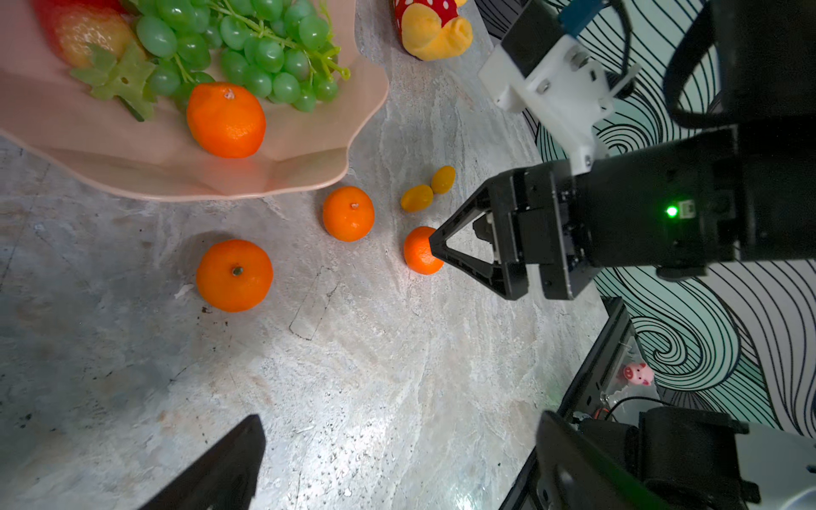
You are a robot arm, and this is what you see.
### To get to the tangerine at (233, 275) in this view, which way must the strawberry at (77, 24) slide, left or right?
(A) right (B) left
A

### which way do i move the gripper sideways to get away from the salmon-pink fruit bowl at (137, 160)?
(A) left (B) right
B

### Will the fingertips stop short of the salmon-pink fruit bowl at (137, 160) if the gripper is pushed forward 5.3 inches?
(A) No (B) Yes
A

